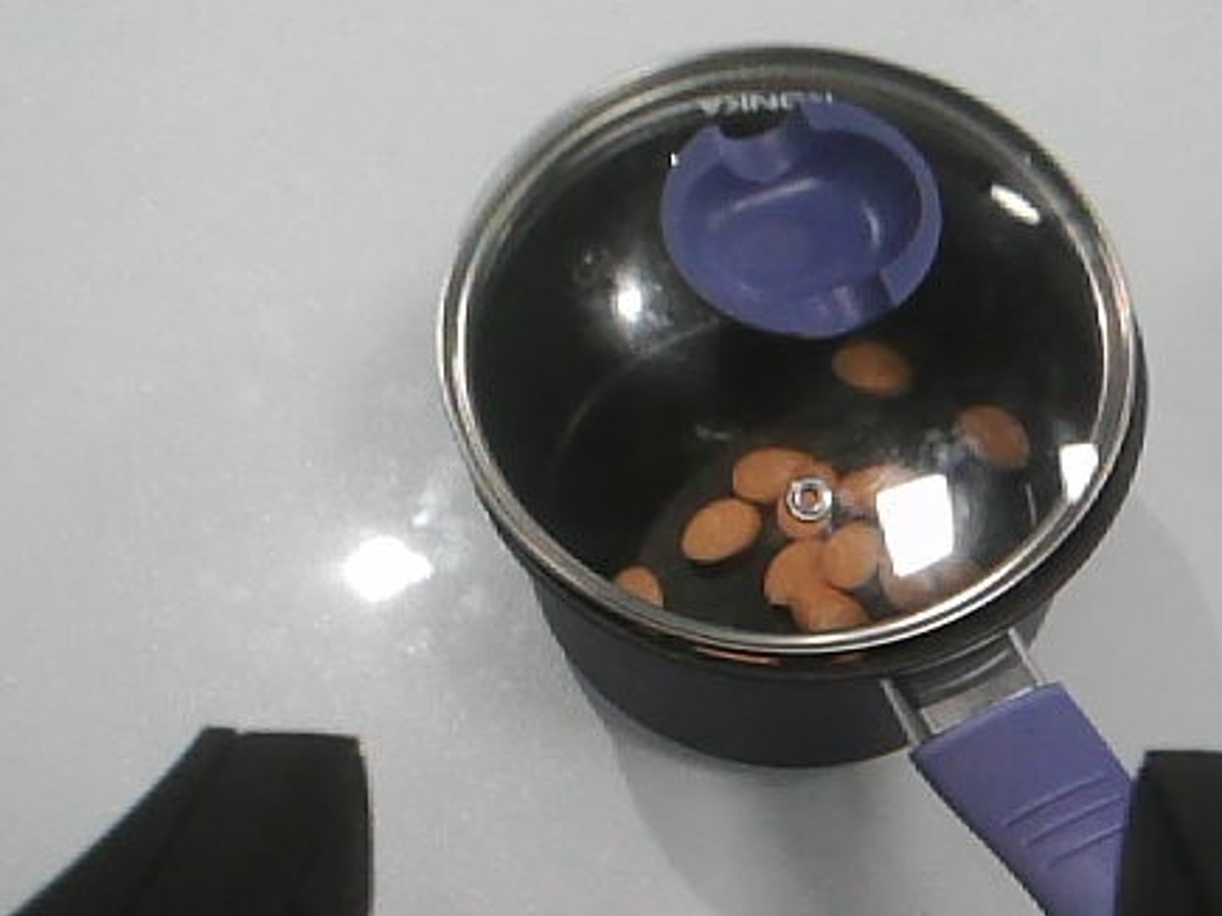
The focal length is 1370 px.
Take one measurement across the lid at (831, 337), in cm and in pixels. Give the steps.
Physical size ≈ 16.8 cm
Edge pixels: (470, 458), (1104, 247)
Apparent size = √((1104 − 470)² + (458 − 247)²) = 668 px
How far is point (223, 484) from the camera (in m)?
0.427
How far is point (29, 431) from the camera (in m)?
0.437
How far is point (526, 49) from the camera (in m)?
0.509
